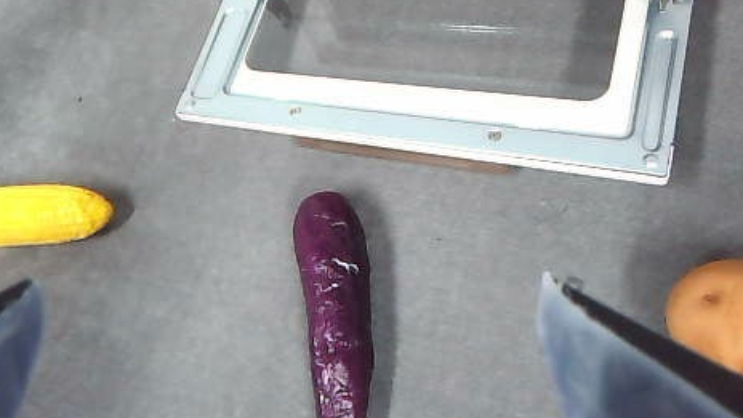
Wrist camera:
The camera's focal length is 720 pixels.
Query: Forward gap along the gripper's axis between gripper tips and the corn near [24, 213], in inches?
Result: Roughly 12.6 in.
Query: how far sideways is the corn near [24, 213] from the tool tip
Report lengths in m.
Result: Left: 0.183 m.
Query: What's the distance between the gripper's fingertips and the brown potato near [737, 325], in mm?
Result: Roughly 254 mm.
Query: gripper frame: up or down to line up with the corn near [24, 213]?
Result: Down.
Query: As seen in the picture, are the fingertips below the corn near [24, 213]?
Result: Yes.
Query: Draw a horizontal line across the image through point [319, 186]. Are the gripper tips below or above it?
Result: Below.
